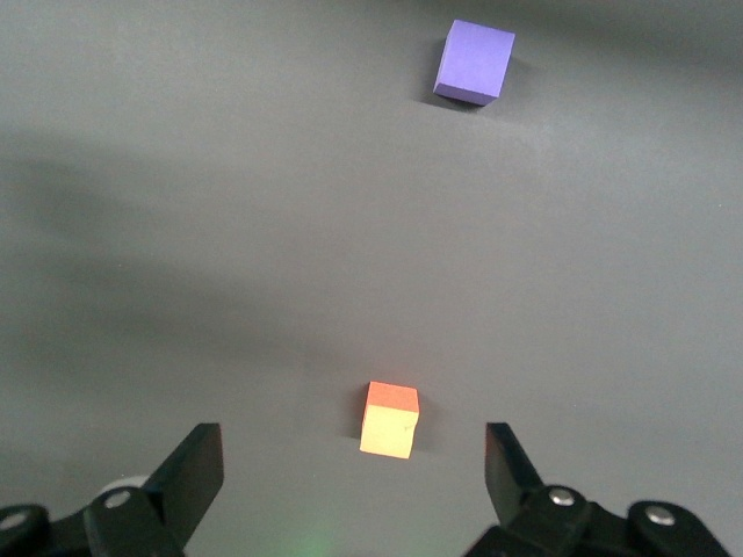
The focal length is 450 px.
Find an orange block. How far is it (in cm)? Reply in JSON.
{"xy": [390, 420], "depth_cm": 51.7}
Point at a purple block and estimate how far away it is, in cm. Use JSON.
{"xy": [474, 62], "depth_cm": 44.2}
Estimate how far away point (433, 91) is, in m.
0.497
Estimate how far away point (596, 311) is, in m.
0.545
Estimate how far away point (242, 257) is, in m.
0.543
